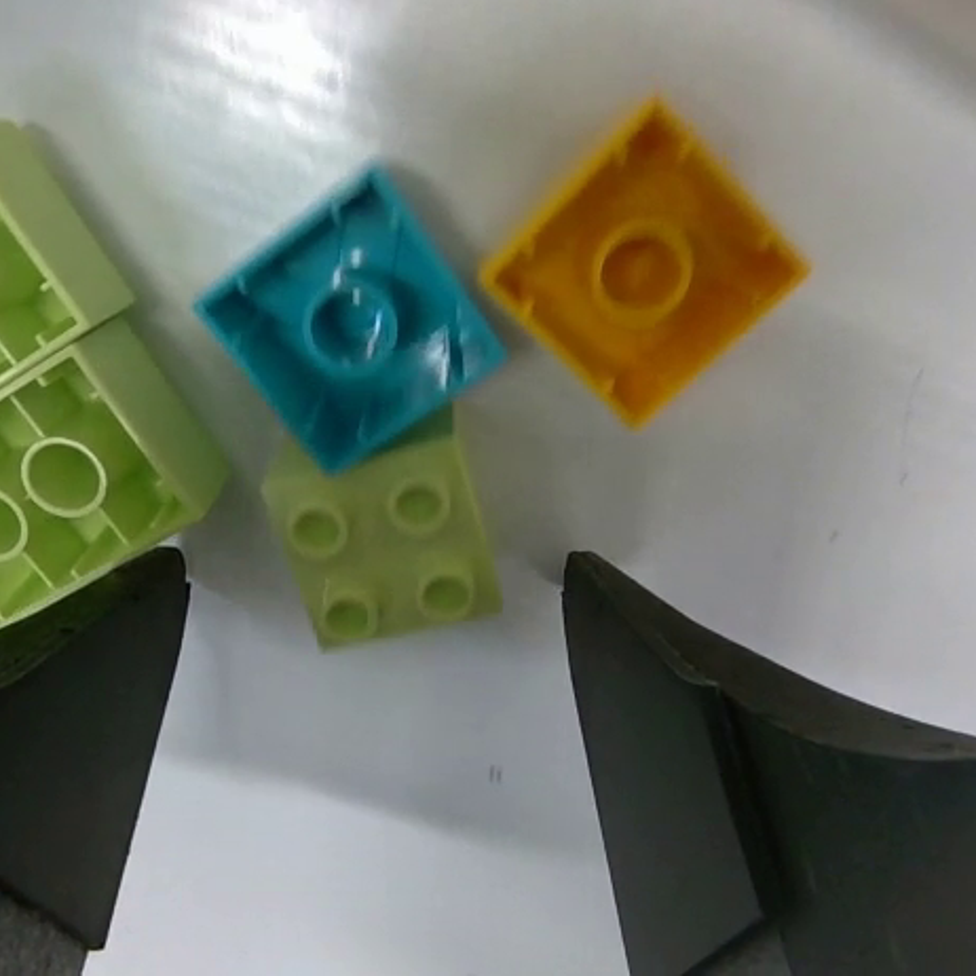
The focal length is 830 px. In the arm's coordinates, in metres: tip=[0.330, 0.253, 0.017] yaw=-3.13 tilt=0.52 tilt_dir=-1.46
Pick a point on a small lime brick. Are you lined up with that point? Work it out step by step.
Small lime brick: pixel (381, 533)
Spot straight below the gripper: (370, 569)
Offset right in the picture ≈ 0.003 m
Offset up in the picture ≈ 0.015 m
Picture right, in the arm's axes = (cos(yaw), sin(yaw)) = (cos(-3.13), sin(-3.13)) = (-1.000, -0.012)
Picture up, in the arm's axes = (-sin(yaw), cos(yaw)) = (0.012, -1.000)
Move = offset right × picture right + offset up × picture up = 0.003 × (-1.000, -0.012) + 0.015 × (0.012, -1.000) = (-0.003, -0.015) m
Goal = tip + move = (0.330, 0.253) + (-0.003, -0.015) = (0.327, 0.238) m
Length of the move = √((-0.003)² + (-0.015)²) = 0.015 m
Lined up (within 0.02 m)? 0.015 < 0.02, so yes
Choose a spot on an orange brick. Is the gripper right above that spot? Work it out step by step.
Orange brick: pixel (645, 258)
Spot straight below the gripper: (370, 569)
Offset right in the picture ≈ 0.040 m
Offset up in the picture ≈ 0.057 m
Picture right, in the arm's axes = (cos(yaw), sin(yaw)) = (cos(-3.13), sin(-3.13)) = (-1.000, -0.012)
Picture up, in the arm's axes = (-sin(yaw), cos(yaw)) = (0.012, -1.000)
Move = offset right × picture right + offset up × picture up = 0.040 × (-1.000, -0.012) + 0.057 × (0.012, -1.000) = (-0.039, -0.057) m
Goal = tip + move = (0.330, 0.253) + (-0.039, -0.057) = (0.291, 0.196) m
Length of the move = √((-0.039)² + (-0.057)²) = 0.069 m
Lined up (within 0.02 m)? 0.069 ≥ 0.02, so no
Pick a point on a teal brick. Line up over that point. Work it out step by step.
Teal brick: pixel (351, 315)
Spot straight below the gripper: (370, 569)
Offset right in the picture ≈ 0.000 m
Offset up in the picture ≈ 0.049 m
Picture right, in the arm's axes = (cos(yaw), sin(yaw)) = (cos(-3.13), sin(-3.13)) = (-1.000, -0.012)
Picture up, in the arm's axes = (-sin(yaw), cos(yaw)) = (0.012, -1.000)
Move = offset right × picture right + offset up × picture up = 0.000 × (-1.000, -0.012) + 0.049 × (0.012, -1.000) = (0.001, -0.049) m
Goal = tip + move = (0.330, 0.253) + (0.001, -0.049) = (0.331, 0.204) m
Length of the move = √(0.001² + (-0.049)²) = 0.049 m
Lined up to begin with (within 0.02 m)? 0.049 ≥ 0.02, so no
